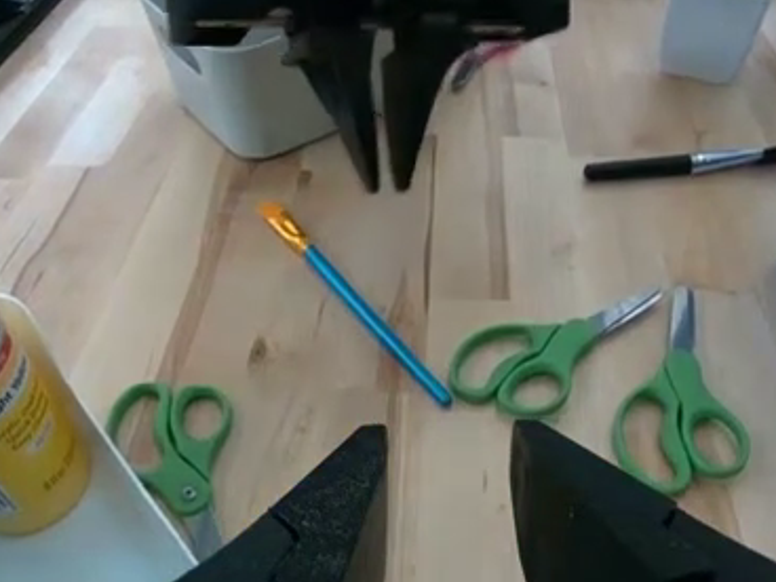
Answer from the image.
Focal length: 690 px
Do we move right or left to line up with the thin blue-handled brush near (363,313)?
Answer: Left.
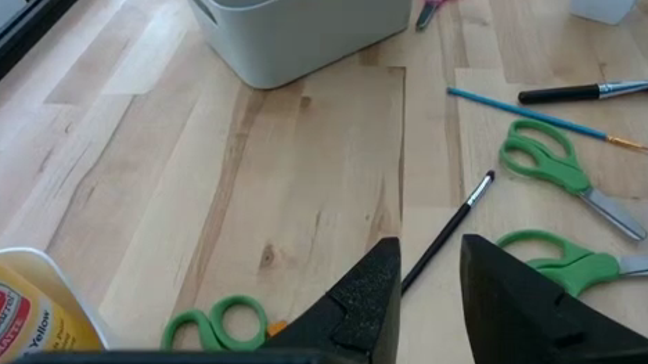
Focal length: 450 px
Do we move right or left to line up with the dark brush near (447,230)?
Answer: Right.
